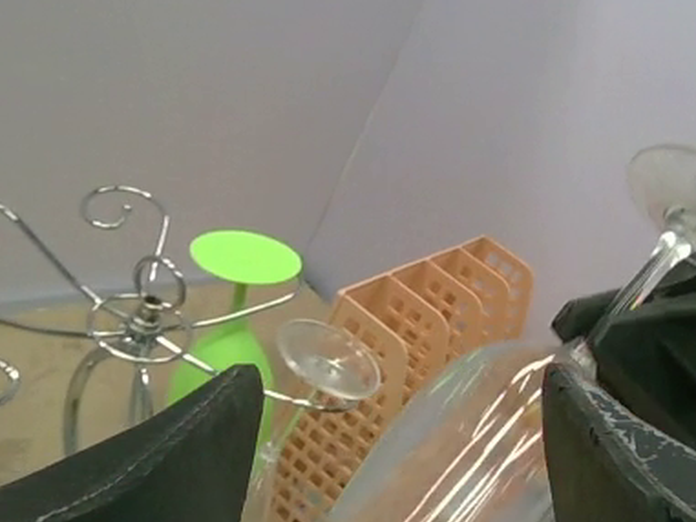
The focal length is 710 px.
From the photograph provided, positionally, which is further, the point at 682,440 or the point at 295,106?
the point at 295,106

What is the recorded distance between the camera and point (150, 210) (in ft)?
3.11

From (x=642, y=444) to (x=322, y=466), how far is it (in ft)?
2.04

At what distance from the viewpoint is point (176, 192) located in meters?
0.96

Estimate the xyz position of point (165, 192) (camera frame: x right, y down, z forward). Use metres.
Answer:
(-0.231, -0.088, 0.945)

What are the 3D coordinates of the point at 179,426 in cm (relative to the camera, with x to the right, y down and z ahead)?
(-2.5, 2.5, 10.9)

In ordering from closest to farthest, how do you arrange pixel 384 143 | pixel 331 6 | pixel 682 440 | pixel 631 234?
pixel 682 440
pixel 631 234
pixel 331 6
pixel 384 143

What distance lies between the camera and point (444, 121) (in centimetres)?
102.6

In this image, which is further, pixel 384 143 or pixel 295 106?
pixel 384 143

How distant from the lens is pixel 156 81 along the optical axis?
2.720 ft

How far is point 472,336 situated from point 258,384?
622mm

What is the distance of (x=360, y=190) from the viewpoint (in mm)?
1141

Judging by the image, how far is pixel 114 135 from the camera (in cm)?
84.1

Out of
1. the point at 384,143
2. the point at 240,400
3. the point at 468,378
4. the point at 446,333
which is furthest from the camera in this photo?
the point at 384,143

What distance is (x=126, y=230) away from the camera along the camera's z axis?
0.94 metres

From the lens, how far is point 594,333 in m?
0.24

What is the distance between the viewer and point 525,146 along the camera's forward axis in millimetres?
946

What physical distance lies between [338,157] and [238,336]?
2.132 ft

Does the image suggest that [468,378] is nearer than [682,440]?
Yes

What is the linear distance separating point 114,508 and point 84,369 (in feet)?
1.31

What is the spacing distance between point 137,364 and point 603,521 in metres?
0.34

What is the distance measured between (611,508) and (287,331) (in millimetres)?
359

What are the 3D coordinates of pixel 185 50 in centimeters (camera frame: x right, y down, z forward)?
(-18.1, -23.8, 82.7)
